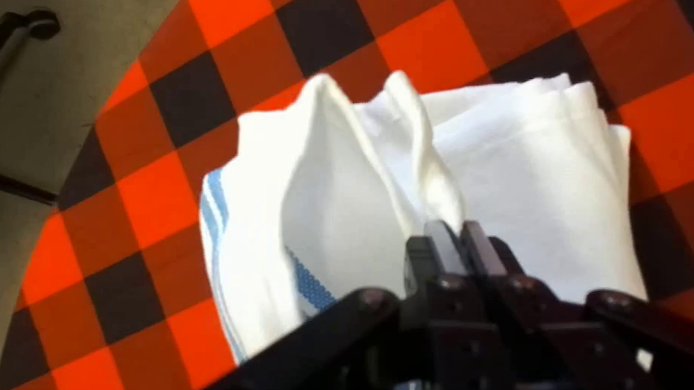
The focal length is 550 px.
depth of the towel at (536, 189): 0.225 m.
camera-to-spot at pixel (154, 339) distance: 0.298 m.
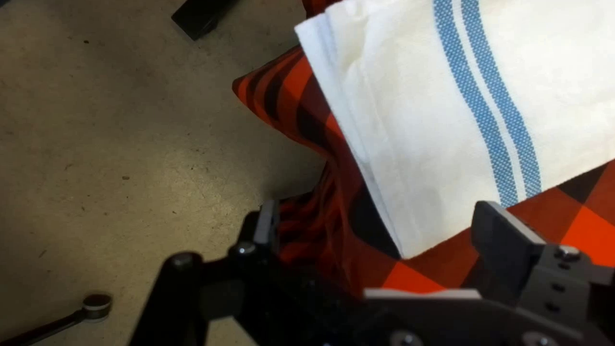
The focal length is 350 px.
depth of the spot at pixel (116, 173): 0.867 m.
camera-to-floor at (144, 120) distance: 0.859 m.
